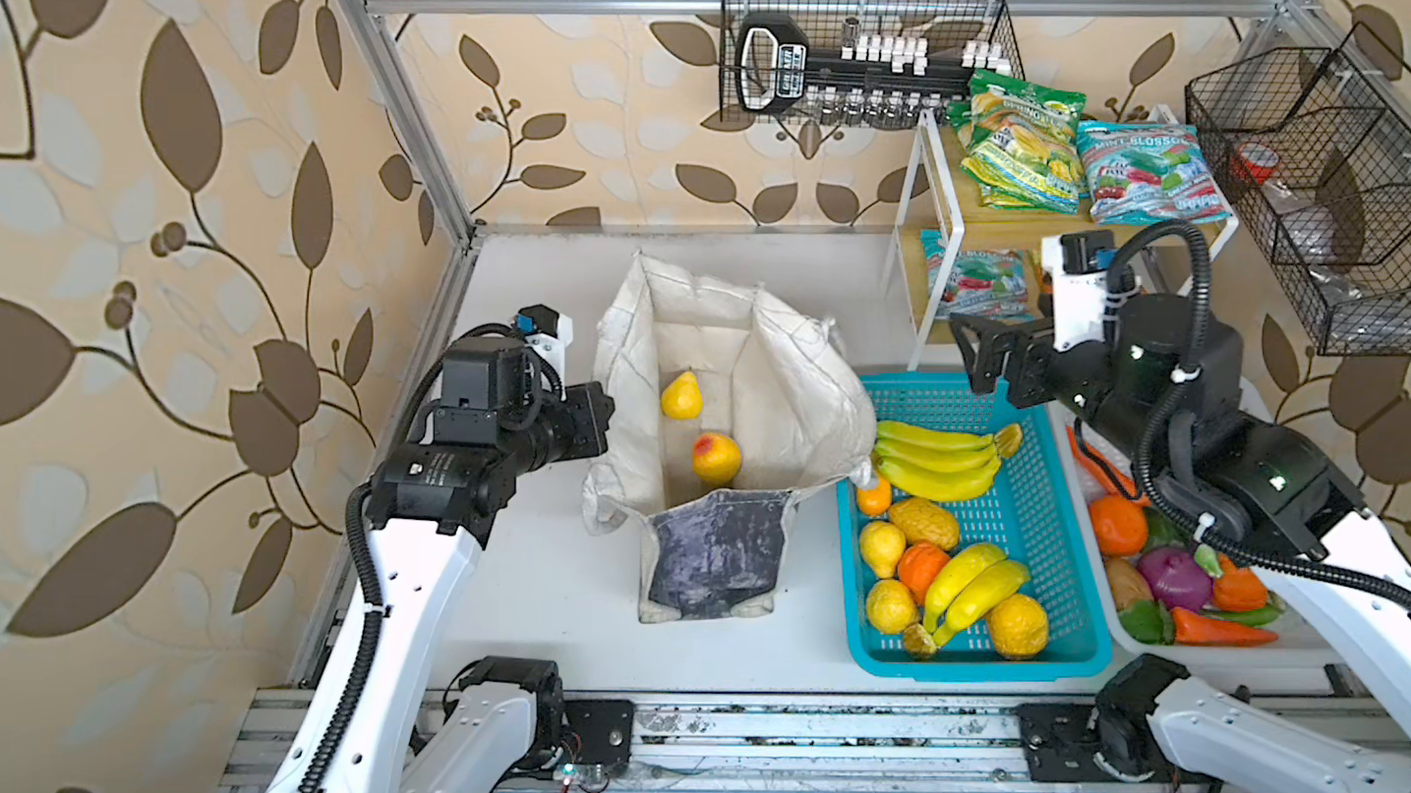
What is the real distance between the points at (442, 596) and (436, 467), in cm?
8.7
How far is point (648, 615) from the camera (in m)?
0.835
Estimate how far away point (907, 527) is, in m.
0.861
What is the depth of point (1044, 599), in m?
0.821
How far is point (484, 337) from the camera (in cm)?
58.8
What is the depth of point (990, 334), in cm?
57.2
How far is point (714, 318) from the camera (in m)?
0.873
